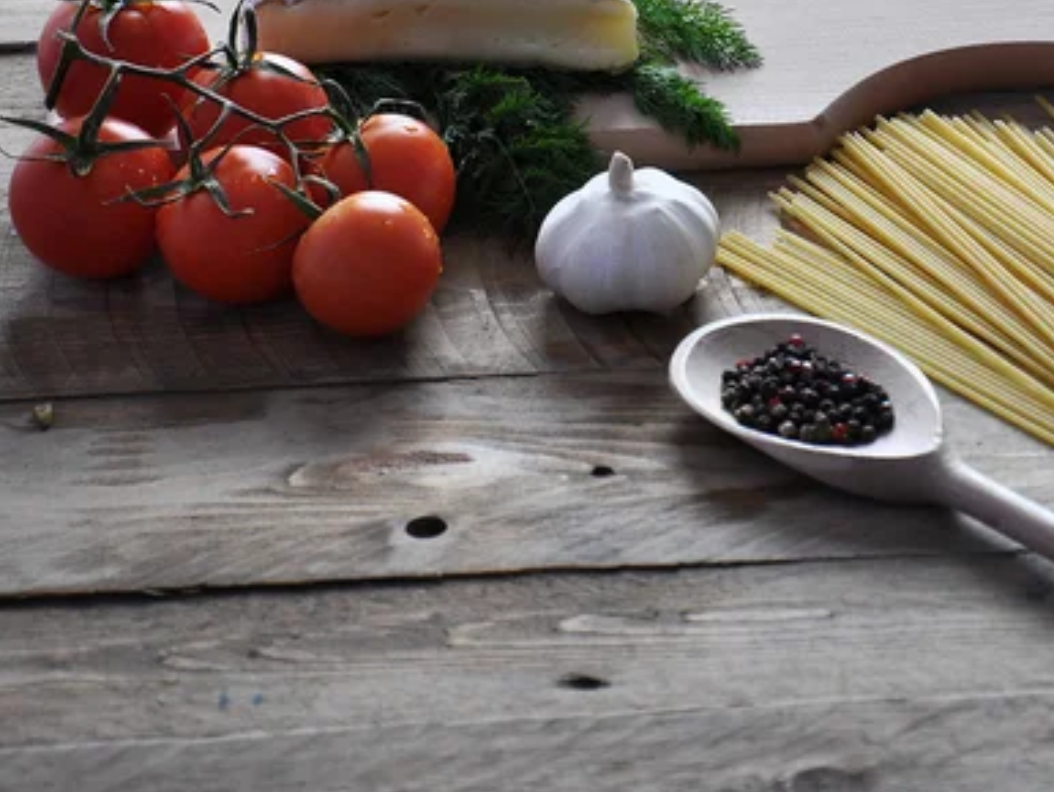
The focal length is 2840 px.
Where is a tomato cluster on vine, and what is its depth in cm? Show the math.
Pixel: (222, 165)
Edge pixels: (42, 83), (440, 263)
Size in the image = √((440 - 42)² + (263 - 83)²) = 437 px
Physical size ≈ 12.5 cm
Distance = focal length · physical size / size in the image = 2840 · 12.5 / 437 = 81.2 cm
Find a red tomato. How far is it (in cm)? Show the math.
Pixel: (129, 45)
Edge pixels: (36, 66), (208, 47)
Size in the image = √((208 - 36)² + (66 - 47)²) = 173 px
Physical size ≈ 5.2 cm
Distance = focal length · physical size / size in the image = 2840 · 5.2 / 173 = 85.4 cm
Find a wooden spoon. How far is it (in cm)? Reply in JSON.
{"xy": [981, 495], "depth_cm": 72.6}
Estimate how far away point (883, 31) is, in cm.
91.5
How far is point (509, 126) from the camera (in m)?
0.863
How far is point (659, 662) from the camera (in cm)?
70.0
